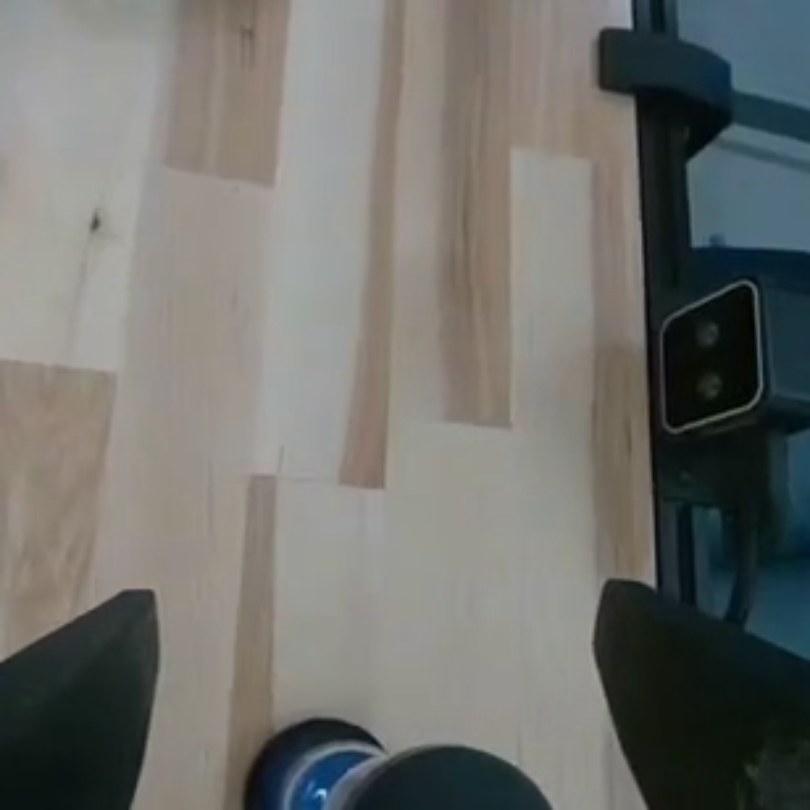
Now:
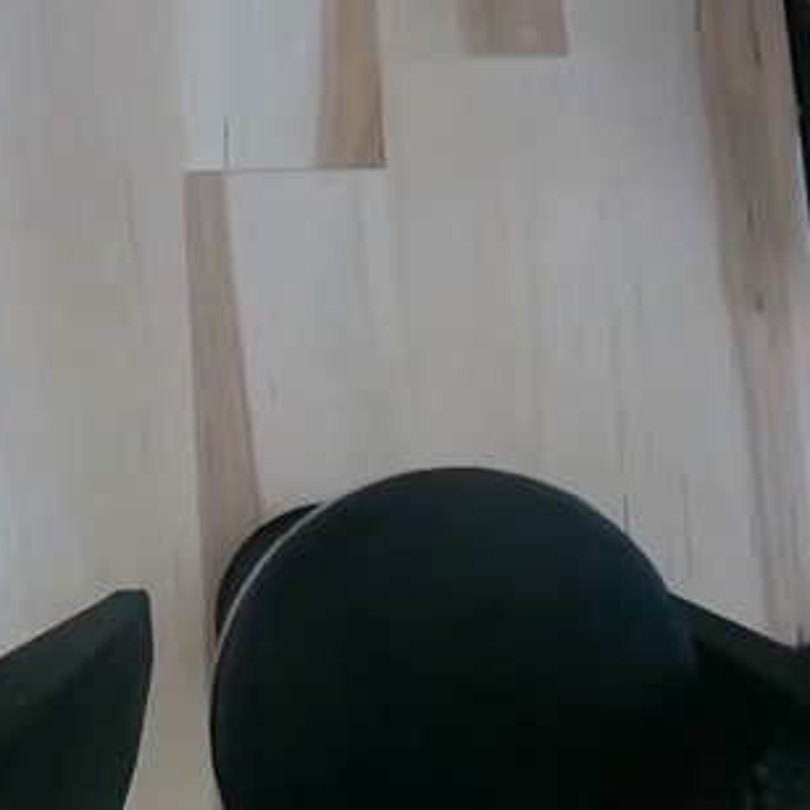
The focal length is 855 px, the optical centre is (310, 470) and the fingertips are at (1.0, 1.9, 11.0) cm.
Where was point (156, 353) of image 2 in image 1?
[214, 599]
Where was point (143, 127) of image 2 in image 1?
[227, 439]
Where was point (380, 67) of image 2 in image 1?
[388, 421]
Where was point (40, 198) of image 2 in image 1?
[151, 478]
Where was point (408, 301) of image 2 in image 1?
[389, 584]
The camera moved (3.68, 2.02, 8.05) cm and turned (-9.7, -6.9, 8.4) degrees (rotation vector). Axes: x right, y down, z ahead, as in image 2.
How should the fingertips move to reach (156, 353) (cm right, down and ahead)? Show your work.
Same point in image 1: (214, 599)
Lens distortion: small
With the camera's turn undone = (214, 599) rotated by (9.7, 6.9, -8.4) degrees = (327, 458)
Disparity in x = 327 − 156 = 171 px
Pixels from centre = 327 − 310 = 17 px
Depth = (focal length × move right − pixels from centre × move ahead) / disparity = (855 × 3.68 − 17 × 8.05) / 171 = (3146.4 − 136.85) / 171 = 3009.55 / 171 = 17.6 cm
Right of the camera = (x − centre x) × depth / focal length = (156 − 310) × 17.6 / 855 = -3.2 cm
Down from the camera = (y − centre y) × depth / focal length = (353 − 470) × 17.6 / 855 = -2.4 cm
From the fingertips = (right, down, depth) − fingertips = (-3.2, -2.4, 17.6) − (1.0, 1.9, 11.0) = (-4.2, -4.3, 6.6) cm
Between the fingers? no
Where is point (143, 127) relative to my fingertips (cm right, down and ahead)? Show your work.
Same point in image 1: (227, 439)
Lens distortion: small
With the camera's turn undone = (227, 439) rotated by (9.7, 6.9, -8.4) degrees = (315, 298)
Disparity in x = 315 − 143 = 172 px
Pixels from centre = 315 − 310 = 5 px
Depth = (focal length × move right − pixels from centre × move ahead) / disparity = (855 × 3.68 − 5 × 8.05) / 172 = (3146.4 − 40.25) / 172 = 3106.15 / 172 = 18.1 cm
Right of the camera = (x − centre x) × depth / focal length = (143 − 310) × 18.1 / 855 = -3.5 cm
Down from the camera = (y − centre y) × depth / focal length = (127 − 470) × 18.1 / 855 = -7.3 cm
From the fingertips = (right, down, depth) − fingertips = (-3.5, -7.3, 18.1) − (1.0, 1.9, 11.0) = (-4.5, -9.2, 7.1) cm
Between the fingers? no
